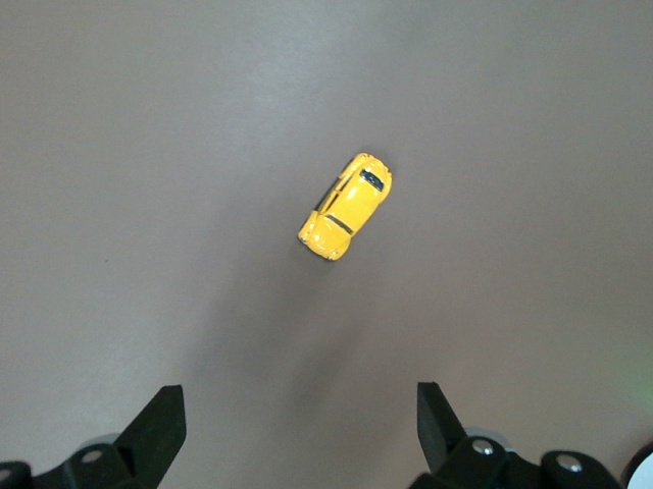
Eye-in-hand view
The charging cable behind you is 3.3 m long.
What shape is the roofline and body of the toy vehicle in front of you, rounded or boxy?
rounded, like a beetle
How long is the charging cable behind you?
3.3 m
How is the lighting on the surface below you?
The lighting is soft and uneven, with a brighter sheen near the top and faint shadows lower down.
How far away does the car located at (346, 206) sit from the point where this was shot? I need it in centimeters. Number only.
36.4
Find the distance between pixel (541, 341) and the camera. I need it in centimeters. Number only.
45.1
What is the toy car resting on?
a plain grey surface
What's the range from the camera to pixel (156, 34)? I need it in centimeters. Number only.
34.2
